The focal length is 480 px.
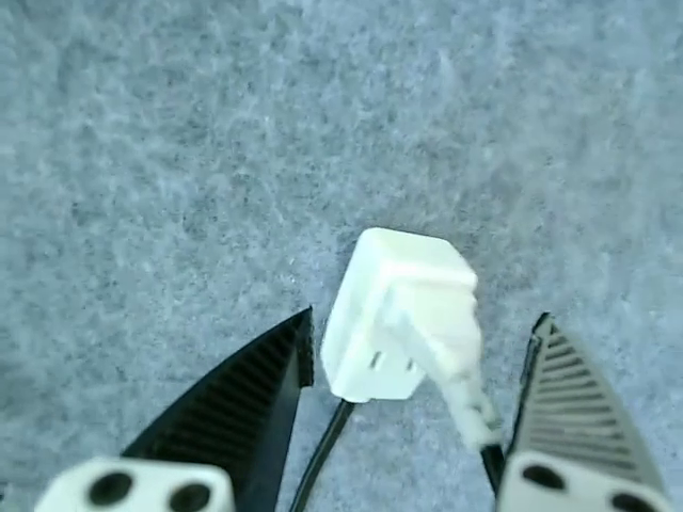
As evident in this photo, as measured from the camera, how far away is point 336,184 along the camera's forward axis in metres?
0.142

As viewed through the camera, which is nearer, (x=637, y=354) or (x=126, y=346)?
(x=126, y=346)

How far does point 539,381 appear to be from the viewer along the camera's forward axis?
9.7 centimetres

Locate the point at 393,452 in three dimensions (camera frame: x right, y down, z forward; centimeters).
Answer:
(2.0, 7.9, 19.4)

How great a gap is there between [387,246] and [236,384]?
2.19 inches

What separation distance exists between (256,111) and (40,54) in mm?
52

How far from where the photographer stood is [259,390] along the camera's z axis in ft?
0.327

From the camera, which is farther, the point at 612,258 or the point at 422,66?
the point at 612,258

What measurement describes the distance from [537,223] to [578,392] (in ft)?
0.242

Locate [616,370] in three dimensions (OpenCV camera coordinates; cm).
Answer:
(10.5, 4.4, 18.5)

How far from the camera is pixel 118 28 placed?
0.373ft

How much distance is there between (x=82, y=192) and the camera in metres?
0.129

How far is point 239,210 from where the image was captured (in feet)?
0.454

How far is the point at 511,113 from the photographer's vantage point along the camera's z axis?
0.456 feet

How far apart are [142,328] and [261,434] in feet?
0.246

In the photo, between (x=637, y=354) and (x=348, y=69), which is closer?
(x=348, y=69)

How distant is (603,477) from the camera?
7.3 centimetres
